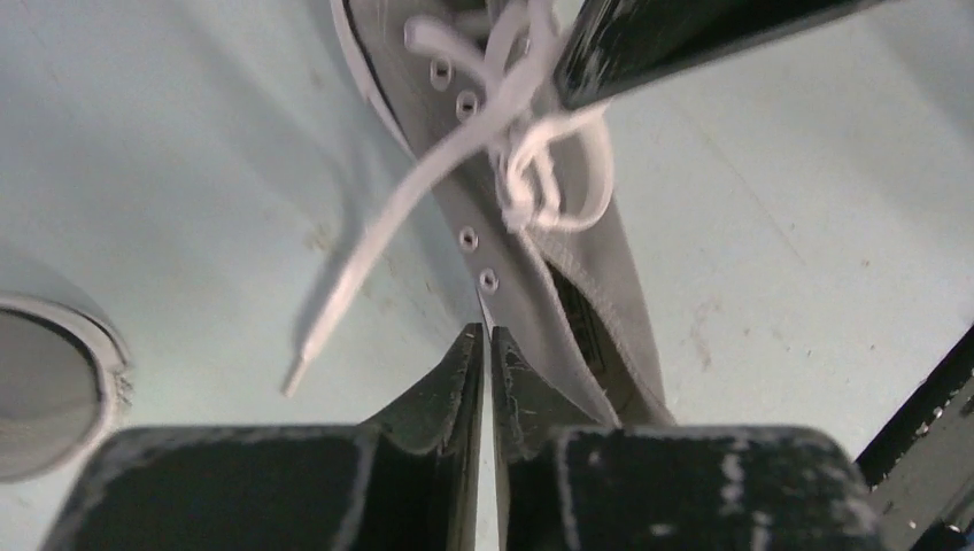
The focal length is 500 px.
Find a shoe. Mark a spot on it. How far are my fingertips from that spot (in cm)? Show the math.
Where the fingertips would meet: pixel (482, 335), depth: about 14.9 cm
Shoe: pixel (66, 387), depth: about 16.4 cm
Ahead = object depth - fingertip depth = 16.4 - 14.9 = 1.5 cm
Right of the fingertips: about -14.0 cm
Down from the fingertips: about 2.0 cm
Distance = sqrt(ahead^2 + right^2 + down^2) = sqrt(1.5^2 + (-14.0)^2 + 2.0^2) = 14.2 cm
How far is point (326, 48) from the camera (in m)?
0.219
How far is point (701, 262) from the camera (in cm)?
24.7
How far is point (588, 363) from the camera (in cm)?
18.1
